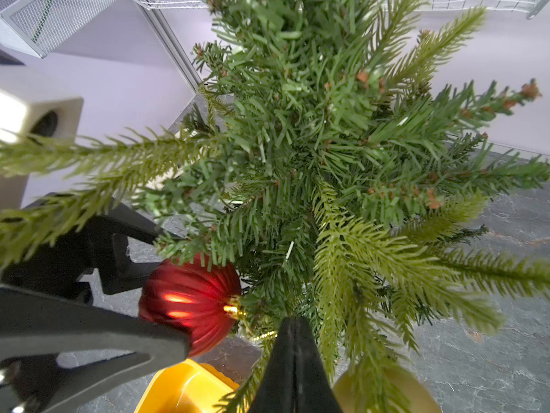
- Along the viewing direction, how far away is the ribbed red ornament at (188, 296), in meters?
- approximately 0.124 meters
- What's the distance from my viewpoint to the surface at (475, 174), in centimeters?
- approximately 13.1 centimeters
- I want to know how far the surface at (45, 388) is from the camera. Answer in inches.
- approximately 4.6 inches
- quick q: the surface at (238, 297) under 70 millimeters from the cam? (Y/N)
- N
